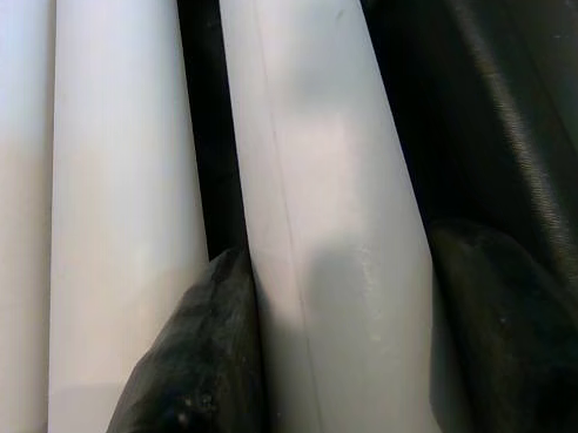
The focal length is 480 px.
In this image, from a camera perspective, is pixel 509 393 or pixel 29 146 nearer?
pixel 509 393

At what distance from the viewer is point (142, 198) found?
3.89 inches

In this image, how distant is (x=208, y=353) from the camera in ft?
0.22

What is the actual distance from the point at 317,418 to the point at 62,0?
0.12 m

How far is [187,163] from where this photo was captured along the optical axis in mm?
108

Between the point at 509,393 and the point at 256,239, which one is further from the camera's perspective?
the point at 256,239

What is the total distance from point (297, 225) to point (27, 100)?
76 millimetres

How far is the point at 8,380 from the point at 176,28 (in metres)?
0.09

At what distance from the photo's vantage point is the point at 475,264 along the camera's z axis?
0.238 ft

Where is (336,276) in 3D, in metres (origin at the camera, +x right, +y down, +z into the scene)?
(0.008, 0.010, 0.082)

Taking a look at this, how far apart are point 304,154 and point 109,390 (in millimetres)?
55

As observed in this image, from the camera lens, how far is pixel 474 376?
0.07m

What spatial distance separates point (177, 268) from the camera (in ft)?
0.31

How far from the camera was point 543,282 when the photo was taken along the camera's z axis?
0.216ft

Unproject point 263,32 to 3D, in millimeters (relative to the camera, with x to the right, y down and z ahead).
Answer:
(-5, -39, 100)

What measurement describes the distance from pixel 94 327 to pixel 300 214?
4.4cm

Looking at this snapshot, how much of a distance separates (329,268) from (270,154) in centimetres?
2.5

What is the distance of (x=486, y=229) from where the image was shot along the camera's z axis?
7.9 cm

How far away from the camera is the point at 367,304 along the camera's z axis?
0.08 m

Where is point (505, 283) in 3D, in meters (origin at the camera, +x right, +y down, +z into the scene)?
(0.031, 0.009, 0.067)
